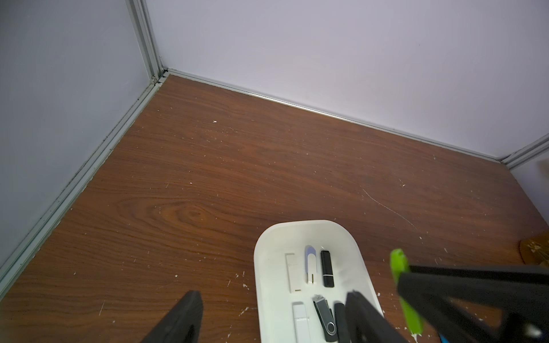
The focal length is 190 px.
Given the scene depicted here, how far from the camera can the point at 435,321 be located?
12.8 cm

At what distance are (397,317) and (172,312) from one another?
0.385 m

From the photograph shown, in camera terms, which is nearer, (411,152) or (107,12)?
(107,12)

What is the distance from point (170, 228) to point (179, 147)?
0.170 meters

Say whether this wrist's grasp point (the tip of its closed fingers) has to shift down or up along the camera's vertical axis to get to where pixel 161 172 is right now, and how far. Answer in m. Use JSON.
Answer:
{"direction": "up", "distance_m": 0.068}

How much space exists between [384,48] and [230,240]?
0.543m

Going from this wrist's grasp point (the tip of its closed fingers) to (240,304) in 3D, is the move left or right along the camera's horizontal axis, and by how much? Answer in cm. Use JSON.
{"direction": "left", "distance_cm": 5.0}

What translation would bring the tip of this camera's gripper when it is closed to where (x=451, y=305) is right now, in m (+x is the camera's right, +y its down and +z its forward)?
(0.124, 0.030, 0.039)

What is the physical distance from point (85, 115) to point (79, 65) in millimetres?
80

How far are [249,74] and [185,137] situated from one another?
26.1cm

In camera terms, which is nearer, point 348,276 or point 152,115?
point 348,276

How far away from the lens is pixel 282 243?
0.335 m

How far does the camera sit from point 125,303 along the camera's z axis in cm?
25.8

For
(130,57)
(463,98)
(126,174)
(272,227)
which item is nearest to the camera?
(272,227)

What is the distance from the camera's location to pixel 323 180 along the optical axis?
1.460 feet

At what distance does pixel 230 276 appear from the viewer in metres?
0.301

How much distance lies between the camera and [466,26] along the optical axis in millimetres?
422

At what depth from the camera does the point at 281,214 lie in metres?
0.375

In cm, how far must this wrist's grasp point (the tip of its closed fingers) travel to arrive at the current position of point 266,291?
23.0

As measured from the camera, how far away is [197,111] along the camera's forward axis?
0.476m

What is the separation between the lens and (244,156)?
1.415 feet

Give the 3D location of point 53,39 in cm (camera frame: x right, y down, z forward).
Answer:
(-34.3, -21.0, 30.0)

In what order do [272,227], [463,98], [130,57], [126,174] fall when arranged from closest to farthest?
[272,227] < [126,174] < [130,57] < [463,98]

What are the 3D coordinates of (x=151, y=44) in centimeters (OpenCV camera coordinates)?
(-31.7, -33.5, 49.7)

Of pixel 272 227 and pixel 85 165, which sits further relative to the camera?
pixel 85 165

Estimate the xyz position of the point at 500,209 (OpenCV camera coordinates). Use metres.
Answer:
(0.629, 0.069, 0.533)

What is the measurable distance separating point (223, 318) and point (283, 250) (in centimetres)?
12.8
